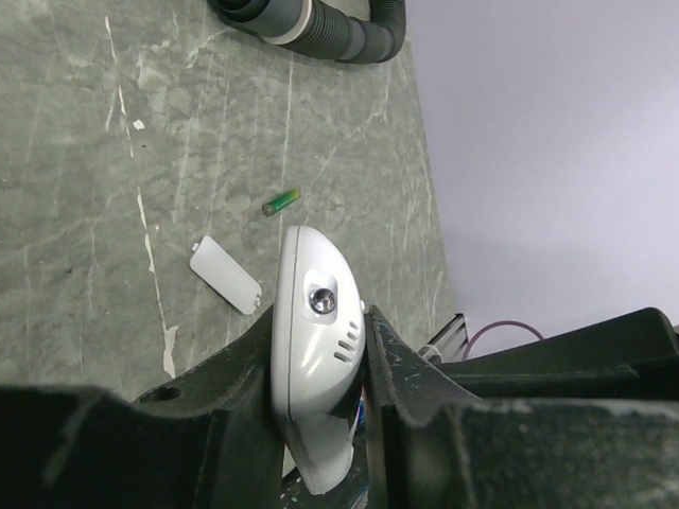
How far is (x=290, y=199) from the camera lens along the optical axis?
0.383m

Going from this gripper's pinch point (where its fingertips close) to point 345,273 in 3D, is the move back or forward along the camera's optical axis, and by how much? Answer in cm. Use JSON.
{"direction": "back", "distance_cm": 4.5}

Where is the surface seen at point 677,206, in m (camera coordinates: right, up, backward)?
(0.490, 0.070, -0.647)

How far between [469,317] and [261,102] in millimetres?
577

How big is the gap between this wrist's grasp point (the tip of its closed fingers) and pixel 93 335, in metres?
0.146

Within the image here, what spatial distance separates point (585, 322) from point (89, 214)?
2.381ft

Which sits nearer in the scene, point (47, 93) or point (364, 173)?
point (47, 93)

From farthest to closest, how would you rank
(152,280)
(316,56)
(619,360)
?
1. (316,56)
2. (152,280)
3. (619,360)

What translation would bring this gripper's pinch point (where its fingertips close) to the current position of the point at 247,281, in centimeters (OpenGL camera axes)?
(-6.3, -0.1, -18.3)

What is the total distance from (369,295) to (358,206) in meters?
0.100

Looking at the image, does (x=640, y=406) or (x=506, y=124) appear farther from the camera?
(x=506, y=124)

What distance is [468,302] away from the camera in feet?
2.661

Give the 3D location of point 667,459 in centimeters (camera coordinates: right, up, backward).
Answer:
(2.3, -1.4, -3.1)

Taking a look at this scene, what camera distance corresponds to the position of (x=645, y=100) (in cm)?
65.2

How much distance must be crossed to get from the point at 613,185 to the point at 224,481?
770 millimetres

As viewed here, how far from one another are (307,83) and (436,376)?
1.354ft

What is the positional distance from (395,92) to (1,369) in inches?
23.72

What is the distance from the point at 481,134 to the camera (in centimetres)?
76.9

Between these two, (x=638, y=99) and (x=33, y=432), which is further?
(x=638, y=99)

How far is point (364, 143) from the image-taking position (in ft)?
1.805

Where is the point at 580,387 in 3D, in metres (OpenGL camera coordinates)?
(0.090, -0.050, -0.168)

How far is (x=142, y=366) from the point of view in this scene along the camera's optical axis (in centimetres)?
25.0

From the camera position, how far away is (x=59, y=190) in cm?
22.5

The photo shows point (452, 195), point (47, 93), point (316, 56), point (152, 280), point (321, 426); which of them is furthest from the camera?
point (452, 195)

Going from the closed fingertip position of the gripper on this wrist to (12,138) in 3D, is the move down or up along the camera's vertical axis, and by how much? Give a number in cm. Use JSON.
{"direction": "up", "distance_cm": 7.1}

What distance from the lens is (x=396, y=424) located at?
0.057m

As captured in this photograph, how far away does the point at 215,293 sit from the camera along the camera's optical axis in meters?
0.306
